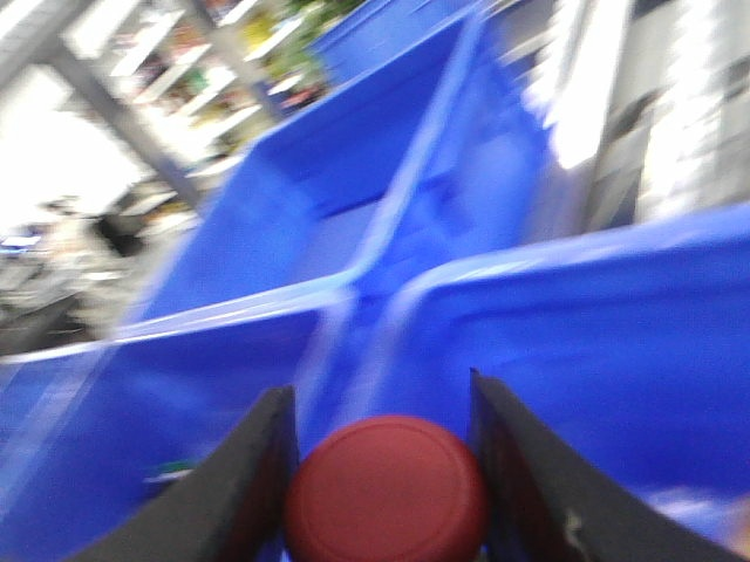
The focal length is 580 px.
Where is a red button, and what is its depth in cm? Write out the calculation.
Pixel: (389, 491)
Endpoints: (290, 488), (484, 488)
Apparent size = 484 − 290 = 194 px
Real size ≈ 3.2 cm
Distance = focal length × real size ÷ apparent size = 580 × 3.2 ÷ 194 = 9.6 cm
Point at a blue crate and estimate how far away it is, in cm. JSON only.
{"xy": [615, 330], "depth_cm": 29.1}
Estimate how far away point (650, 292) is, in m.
0.260
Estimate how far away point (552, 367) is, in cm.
34.1
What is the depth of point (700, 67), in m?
0.563
